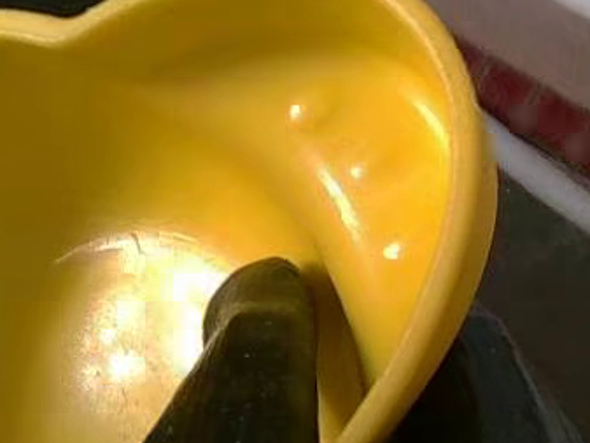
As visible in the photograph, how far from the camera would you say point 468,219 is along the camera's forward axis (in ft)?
0.205

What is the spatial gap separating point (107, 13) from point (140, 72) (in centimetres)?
1.1

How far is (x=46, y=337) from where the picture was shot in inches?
4.74

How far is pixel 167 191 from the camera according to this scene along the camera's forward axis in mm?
112

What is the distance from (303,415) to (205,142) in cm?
5.0

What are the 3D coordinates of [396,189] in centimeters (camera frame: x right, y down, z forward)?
(1.1, -0.4, 7.9)

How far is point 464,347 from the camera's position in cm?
7.0

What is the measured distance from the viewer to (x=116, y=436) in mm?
112

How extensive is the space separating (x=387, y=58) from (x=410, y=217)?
1.8 cm

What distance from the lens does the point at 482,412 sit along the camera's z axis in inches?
2.41

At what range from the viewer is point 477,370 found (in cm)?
6.6

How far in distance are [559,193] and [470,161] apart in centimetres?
17.2

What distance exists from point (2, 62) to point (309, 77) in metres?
0.040

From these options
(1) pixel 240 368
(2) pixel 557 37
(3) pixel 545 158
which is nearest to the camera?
(1) pixel 240 368

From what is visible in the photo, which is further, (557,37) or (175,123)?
(557,37)

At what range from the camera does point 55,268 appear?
4.82 inches

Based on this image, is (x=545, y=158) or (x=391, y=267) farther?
(x=545, y=158)

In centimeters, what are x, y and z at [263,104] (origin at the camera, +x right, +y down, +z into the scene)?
(-0.4, -1.5, 9.0)

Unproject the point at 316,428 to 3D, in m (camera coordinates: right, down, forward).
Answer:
(0.002, 0.019, 0.063)

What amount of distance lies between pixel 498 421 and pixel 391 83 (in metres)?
0.039

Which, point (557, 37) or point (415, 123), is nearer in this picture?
point (415, 123)

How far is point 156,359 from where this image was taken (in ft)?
0.376

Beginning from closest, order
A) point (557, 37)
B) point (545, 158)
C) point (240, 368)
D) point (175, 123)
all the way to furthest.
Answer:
1. point (240, 368)
2. point (175, 123)
3. point (545, 158)
4. point (557, 37)
